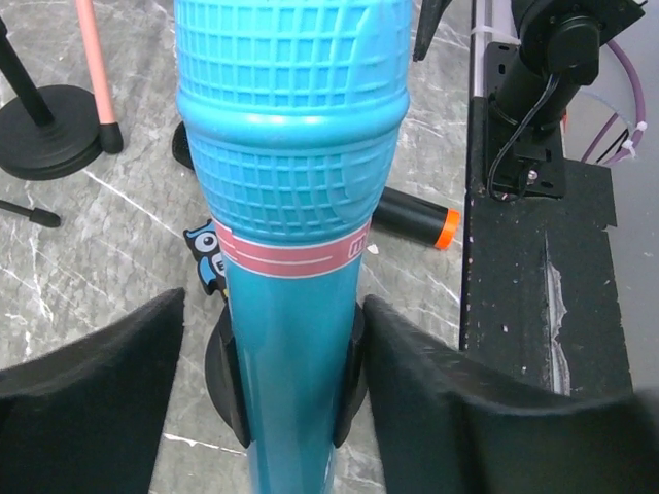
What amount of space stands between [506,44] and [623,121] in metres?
0.143

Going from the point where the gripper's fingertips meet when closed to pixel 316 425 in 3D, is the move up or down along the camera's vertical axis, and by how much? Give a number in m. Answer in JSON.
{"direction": "down", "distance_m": 0.034}

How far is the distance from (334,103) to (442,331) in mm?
294

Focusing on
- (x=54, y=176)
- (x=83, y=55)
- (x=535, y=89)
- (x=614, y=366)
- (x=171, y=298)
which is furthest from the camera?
(x=83, y=55)

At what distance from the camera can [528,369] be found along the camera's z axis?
0.330 m

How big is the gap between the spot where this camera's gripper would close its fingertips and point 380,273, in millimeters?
220

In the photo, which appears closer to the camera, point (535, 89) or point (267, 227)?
point (267, 227)

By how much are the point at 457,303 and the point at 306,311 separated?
0.274m

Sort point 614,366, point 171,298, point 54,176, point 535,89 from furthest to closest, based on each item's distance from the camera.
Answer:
point 535,89 > point 54,176 > point 614,366 > point 171,298

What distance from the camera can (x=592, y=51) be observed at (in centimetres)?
34.2

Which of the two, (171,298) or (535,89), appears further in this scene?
(535,89)

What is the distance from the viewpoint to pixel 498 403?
0.064 m

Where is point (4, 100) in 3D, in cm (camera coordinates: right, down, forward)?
(-32.8, -14.9, 41.8)

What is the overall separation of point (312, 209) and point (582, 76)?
1.212 feet

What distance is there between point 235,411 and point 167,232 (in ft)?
0.853

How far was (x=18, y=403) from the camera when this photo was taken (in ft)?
0.192

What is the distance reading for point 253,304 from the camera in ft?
0.333

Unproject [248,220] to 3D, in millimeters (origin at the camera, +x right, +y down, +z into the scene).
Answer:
(-16, -5, 86)

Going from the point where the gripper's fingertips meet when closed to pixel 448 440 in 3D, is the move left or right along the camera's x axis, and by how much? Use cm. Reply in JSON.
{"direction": "right", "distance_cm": 3.9}

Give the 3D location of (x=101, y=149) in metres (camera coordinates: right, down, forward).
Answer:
(-0.212, -0.090, 0.393)

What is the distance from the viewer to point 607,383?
12.92 inches

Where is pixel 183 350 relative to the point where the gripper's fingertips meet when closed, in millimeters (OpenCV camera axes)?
(-86, 57, 166)

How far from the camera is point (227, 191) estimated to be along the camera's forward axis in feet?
0.273

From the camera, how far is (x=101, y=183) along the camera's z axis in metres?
0.379

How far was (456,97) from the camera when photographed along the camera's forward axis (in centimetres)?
46.9

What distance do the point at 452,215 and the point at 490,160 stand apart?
9.5 cm

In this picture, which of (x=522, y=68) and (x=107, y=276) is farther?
(x=522, y=68)
